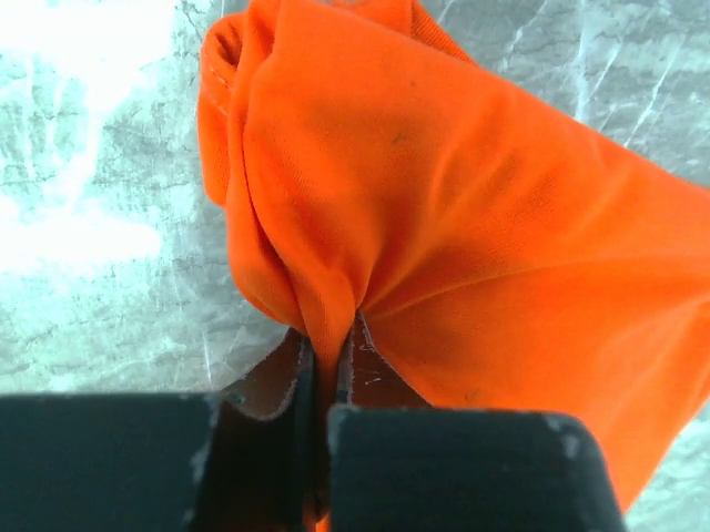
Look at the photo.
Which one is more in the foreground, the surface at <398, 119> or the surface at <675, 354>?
surface at <398, 119>

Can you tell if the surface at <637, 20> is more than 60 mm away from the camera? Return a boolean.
True

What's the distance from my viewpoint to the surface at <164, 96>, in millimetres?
114

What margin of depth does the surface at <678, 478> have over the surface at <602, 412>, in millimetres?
73

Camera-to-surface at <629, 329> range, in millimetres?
170

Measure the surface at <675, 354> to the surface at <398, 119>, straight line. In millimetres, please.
172

